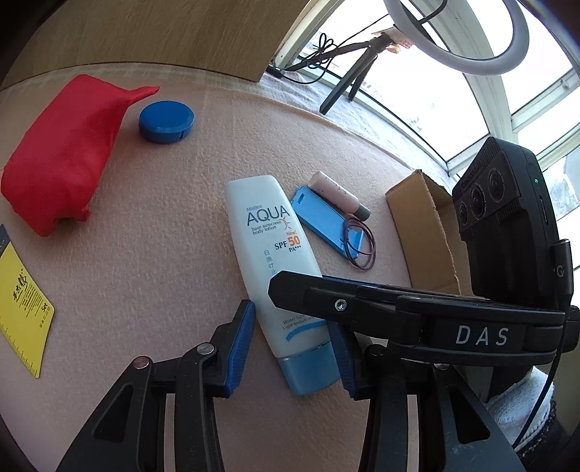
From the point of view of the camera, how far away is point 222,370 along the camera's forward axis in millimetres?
66

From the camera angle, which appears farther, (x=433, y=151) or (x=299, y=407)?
(x=433, y=151)

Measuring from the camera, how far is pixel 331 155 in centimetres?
25.2

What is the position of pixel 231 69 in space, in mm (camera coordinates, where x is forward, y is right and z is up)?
(217, -79, 234)

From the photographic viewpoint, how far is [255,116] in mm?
209

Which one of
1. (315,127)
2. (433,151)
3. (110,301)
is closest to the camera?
(110,301)

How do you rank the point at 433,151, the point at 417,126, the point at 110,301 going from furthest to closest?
1. the point at 433,151
2. the point at 417,126
3. the point at 110,301

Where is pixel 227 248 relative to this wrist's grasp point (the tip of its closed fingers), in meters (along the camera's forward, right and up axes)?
(0.009, -0.040, 0.034)

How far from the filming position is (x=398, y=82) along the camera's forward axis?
0.42m

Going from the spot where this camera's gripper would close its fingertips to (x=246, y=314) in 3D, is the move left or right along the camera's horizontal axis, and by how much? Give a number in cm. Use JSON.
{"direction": "left", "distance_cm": 2.1}

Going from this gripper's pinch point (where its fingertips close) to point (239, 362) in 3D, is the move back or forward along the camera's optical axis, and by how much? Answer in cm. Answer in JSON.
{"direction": "back", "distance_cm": 5.2}

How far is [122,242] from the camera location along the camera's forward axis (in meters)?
0.10

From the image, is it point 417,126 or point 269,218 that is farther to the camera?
point 417,126

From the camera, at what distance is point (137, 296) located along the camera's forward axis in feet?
0.32

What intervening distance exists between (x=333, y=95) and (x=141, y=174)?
29.5 cm

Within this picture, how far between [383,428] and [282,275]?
7.3 cm

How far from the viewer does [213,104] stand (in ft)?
0.61

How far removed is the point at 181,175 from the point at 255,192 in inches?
2.37

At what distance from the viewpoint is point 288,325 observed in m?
0.11

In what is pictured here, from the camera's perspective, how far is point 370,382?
0.06 metres

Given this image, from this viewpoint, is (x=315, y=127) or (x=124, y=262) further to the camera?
(x=315, y=127)

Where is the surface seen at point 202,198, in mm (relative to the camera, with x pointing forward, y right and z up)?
(143, -61, 34)

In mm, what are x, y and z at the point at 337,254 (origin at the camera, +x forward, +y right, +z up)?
(189, 40, -6)

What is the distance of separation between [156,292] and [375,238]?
210 millimetres

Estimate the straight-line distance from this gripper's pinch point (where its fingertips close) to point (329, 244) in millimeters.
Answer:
76

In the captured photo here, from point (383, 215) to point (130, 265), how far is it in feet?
0.87

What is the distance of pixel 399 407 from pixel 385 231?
8.97 inches
